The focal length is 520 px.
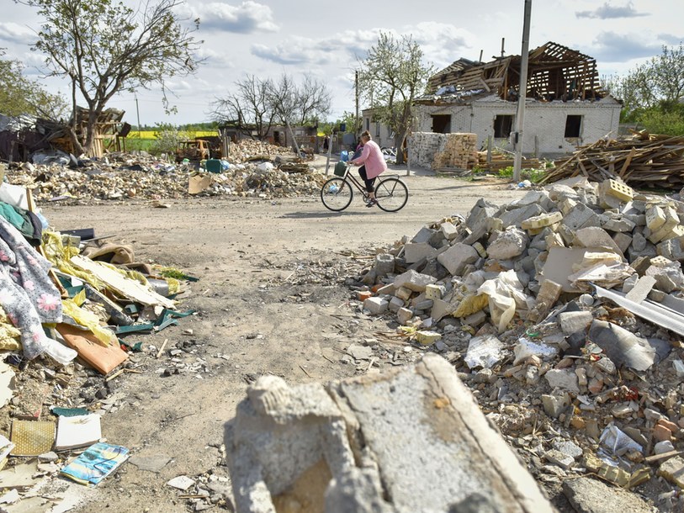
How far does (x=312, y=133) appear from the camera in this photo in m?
43.7

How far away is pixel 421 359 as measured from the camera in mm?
2036

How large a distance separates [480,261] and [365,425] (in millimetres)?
4677

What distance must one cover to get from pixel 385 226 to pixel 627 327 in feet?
20.4

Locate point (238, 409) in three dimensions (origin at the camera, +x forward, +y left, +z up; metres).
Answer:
(1.75, 0.35, -0.52)

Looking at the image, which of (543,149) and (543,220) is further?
(543,149)

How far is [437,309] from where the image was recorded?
214 inches

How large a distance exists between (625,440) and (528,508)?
2.38m

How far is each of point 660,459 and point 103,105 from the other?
809 inches

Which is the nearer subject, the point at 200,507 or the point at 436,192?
the point at 200,507

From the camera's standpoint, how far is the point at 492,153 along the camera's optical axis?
2204 centimetres

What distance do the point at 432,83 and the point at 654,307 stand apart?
32754 mm

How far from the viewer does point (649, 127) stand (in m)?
27.3

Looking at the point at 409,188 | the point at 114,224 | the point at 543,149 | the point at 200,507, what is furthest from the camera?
the point at 543,149

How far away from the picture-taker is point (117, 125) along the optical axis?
880 inches

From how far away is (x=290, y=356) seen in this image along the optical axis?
187 inches

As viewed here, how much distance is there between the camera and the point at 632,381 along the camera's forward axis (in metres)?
3.63

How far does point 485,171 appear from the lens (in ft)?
67.3

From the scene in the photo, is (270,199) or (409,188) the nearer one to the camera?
(270,199)

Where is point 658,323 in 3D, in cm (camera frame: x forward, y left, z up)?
(383, -230, -49)

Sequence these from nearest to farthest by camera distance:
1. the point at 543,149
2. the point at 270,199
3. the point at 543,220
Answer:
the point at 543,220 < the point at 270,199 < the point at 543,149

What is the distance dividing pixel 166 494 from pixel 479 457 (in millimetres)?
2174

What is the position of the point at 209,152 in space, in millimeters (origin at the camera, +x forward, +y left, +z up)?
(23208, 5929, 4665)
